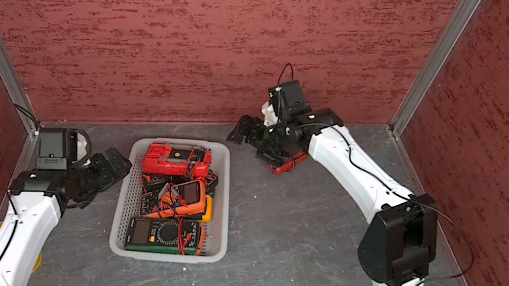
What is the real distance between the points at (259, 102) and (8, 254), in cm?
89.6
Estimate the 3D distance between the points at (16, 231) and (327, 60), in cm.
91.6
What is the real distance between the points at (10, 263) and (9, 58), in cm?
79.2
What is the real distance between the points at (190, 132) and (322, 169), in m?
0.42
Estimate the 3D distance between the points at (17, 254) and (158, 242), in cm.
42.9
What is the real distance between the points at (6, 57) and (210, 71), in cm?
56.9
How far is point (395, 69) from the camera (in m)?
1.11
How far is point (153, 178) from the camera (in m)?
0.98
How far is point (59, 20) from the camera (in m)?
0.99
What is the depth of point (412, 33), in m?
1.02
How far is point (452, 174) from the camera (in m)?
1.02
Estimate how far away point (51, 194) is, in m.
0.56
